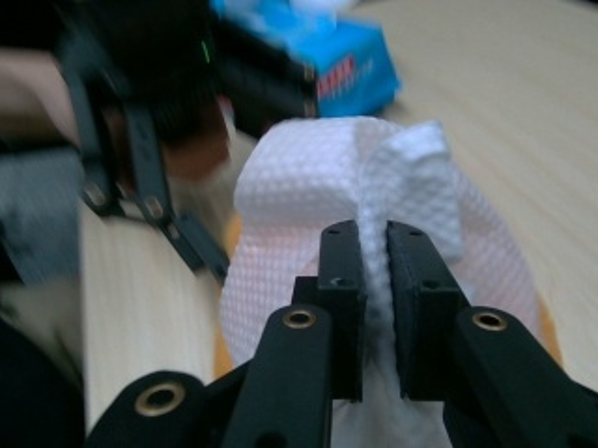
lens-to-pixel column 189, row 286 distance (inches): 9.9
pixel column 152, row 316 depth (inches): 9.4
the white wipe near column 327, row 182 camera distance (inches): 4.0
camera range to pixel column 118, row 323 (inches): 9.4
